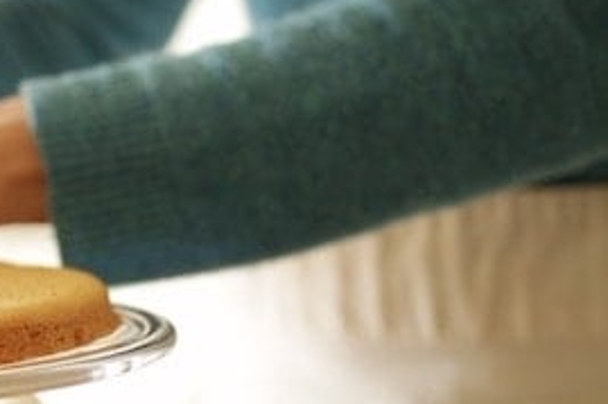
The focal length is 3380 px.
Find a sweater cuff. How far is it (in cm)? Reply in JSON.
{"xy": [102, 168], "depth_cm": 121.1}
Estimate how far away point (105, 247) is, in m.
1.22
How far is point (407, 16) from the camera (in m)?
1.23
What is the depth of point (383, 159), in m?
1.23
